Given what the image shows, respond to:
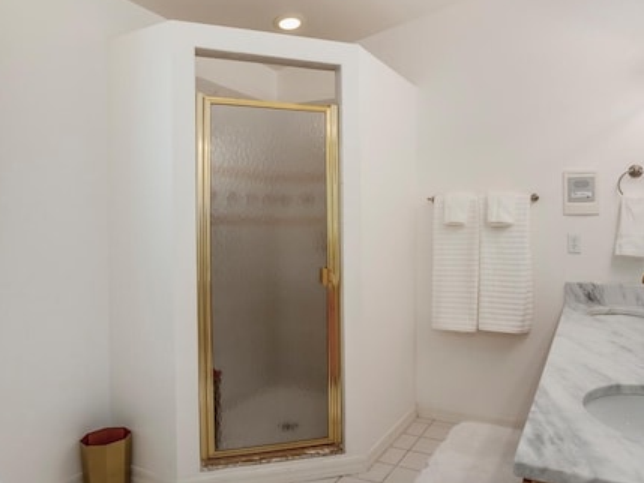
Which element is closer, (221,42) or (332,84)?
(221,42)

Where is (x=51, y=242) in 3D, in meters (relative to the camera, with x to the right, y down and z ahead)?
(-1.16, 0.00, 2.14)

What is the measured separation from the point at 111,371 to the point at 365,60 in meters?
1.94

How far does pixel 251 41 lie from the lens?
217 centimetres

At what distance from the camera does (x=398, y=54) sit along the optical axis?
9.78ft

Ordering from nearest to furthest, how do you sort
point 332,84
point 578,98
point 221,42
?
point 221,42 → point 578,98 → point 332,84

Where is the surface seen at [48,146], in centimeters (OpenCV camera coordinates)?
(-116, -41, 211)

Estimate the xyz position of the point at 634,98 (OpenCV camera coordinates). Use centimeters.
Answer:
(162, -74, 239)

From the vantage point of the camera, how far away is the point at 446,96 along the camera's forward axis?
284cm

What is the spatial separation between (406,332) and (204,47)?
1879mm

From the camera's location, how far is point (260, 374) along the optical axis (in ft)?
7.75

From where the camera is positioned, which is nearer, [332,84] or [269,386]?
[269,386]

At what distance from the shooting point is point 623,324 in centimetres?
199

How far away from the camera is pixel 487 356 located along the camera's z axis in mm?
2813

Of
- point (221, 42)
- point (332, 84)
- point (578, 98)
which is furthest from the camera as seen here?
point (332, 84)

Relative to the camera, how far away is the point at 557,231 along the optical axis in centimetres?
260

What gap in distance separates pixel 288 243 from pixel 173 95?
33.1 inches

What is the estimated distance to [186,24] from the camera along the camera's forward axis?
6.83 ft

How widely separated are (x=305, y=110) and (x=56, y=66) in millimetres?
1088

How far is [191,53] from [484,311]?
6.51 ft

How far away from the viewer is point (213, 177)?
7.21ft

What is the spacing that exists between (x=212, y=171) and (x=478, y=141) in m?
1.55
